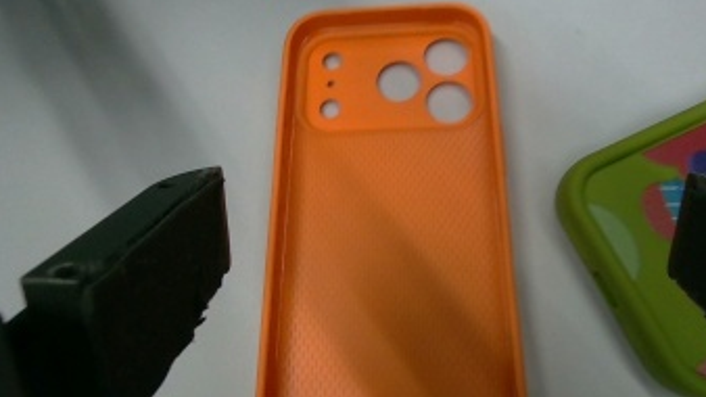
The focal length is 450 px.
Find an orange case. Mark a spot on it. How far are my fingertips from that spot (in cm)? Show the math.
Where the fingertips would meet: pixel (439, 183), depth ≈ 11.2 cm
Orange case: pixel (395, 212), depth ≈ 15.2 cm
Forward = object depth - fingertip depth = 15.2 - 11.2 = 4.0 cm
Right of the fingertips ≈ -1.1 cm
Down from the fingertips ≈ 1.3 cm
Total distance = √(forward² + right² + down²) = √(4.0² + (-1.1)² + 1.3²) = 4.3 cm
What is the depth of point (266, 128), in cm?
17.0
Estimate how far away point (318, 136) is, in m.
0.164
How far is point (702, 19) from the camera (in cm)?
17.1
